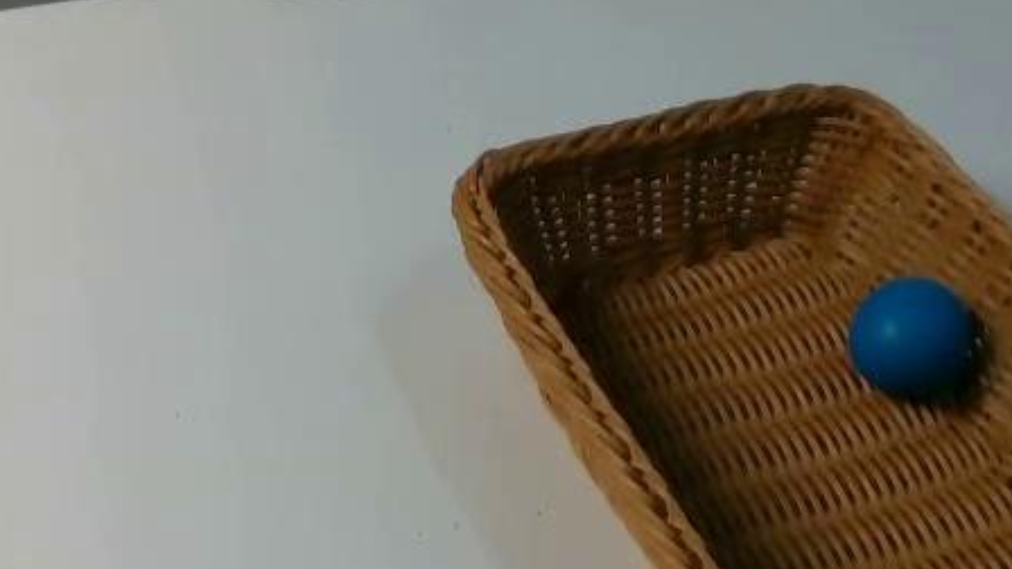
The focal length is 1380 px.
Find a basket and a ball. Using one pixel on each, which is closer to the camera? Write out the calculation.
Basket: at (638, 479), depth ≈ 43.4 cm
Ball: at (915, 335), depth ≈ 50.4 cm
Compare the depths: 43.4 < 50.4
Closer: basket
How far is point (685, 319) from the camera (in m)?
0.558
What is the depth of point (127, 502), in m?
0.502
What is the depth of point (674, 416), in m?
0.523
